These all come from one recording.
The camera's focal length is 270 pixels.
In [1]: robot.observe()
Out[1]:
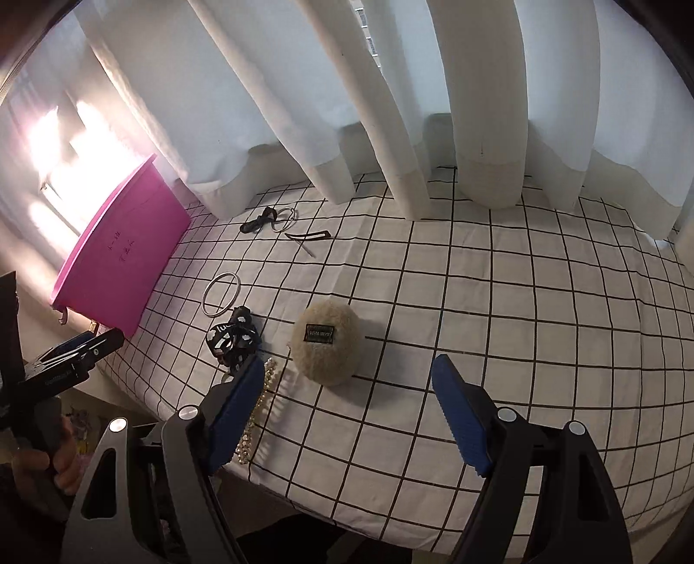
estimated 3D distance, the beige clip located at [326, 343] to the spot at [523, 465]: 179mm
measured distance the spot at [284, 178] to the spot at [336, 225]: 177mm
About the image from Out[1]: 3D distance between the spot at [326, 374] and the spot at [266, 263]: 195mm
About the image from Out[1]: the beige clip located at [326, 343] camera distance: 216mm
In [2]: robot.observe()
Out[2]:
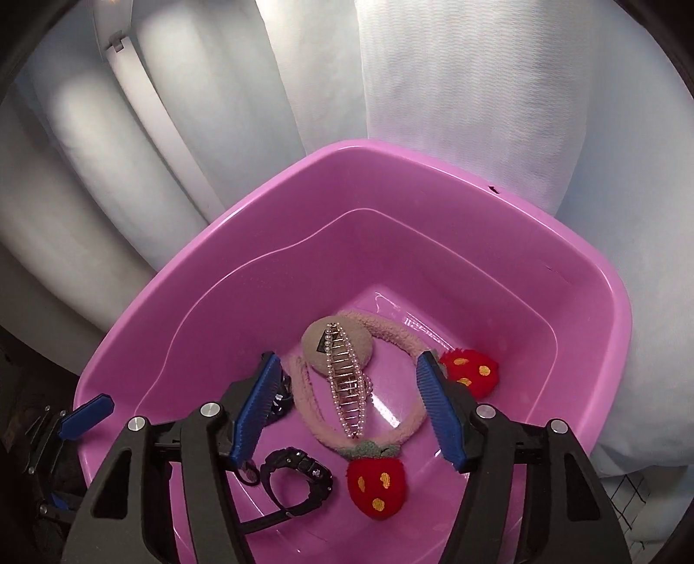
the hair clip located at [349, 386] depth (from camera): 248mm
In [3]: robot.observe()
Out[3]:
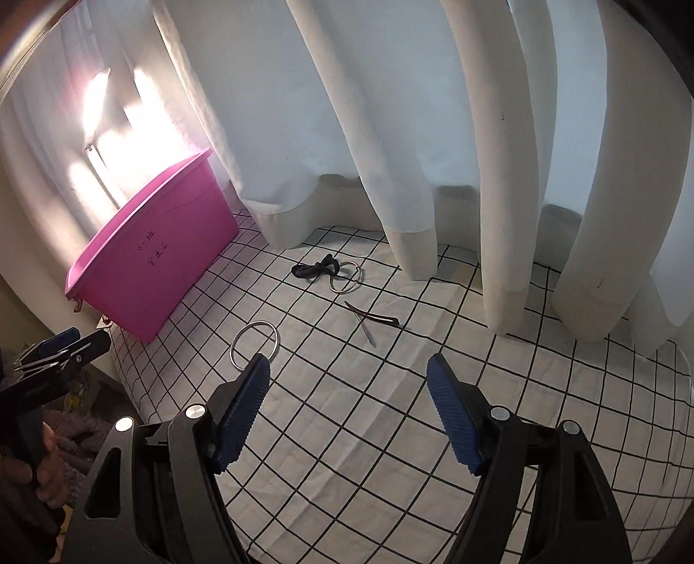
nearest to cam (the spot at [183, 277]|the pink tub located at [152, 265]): the pink tub located at [152, 265]
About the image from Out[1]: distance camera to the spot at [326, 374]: 214mm
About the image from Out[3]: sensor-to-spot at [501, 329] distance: 230mm
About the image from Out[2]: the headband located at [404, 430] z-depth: 218mm
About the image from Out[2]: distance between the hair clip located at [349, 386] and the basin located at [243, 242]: 162mm
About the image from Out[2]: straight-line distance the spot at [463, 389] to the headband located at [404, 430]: 160mm
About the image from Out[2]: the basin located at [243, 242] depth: 193mm
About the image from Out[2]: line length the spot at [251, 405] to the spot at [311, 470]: 163mm
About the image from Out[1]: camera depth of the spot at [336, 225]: 340mm
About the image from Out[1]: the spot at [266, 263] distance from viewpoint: 347mm
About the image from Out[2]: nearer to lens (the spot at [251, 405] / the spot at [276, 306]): the spot at [251, 405]
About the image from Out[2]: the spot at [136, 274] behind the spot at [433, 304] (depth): 61mm
